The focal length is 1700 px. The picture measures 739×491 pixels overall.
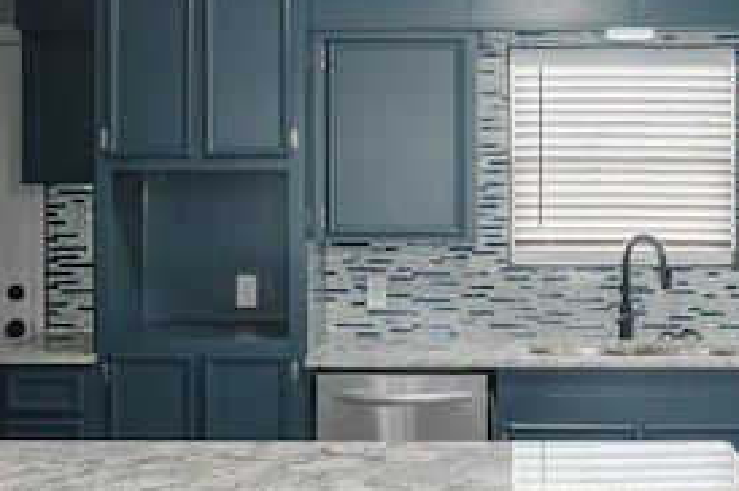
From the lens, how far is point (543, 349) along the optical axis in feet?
19.6

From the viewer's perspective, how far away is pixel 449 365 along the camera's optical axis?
18.4ft

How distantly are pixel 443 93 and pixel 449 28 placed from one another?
22 centimetres

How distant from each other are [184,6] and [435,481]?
3.32m

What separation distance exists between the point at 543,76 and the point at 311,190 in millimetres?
995

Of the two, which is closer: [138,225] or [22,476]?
[22,476]

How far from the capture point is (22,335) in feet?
20.4

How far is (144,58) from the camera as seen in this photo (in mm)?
5717

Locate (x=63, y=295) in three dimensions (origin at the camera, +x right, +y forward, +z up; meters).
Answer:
(-1.12, 6.31, -0.18)

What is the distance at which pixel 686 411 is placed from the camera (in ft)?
18.5

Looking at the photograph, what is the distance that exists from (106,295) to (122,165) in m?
0.44

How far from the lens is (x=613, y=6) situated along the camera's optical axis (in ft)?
19.3

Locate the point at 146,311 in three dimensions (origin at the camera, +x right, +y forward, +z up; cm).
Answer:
(-80, 617, -24)

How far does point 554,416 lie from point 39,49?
220 cm

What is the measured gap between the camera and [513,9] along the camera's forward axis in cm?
590

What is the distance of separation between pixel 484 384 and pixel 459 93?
1.04m

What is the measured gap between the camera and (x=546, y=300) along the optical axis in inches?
246

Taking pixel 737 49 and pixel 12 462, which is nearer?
pixel 12 462

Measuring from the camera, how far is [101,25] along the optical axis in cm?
573

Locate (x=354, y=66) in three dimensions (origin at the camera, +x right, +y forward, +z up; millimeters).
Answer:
(-50, 5937, 624)

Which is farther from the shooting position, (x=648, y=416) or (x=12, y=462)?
(x=648, y=416)
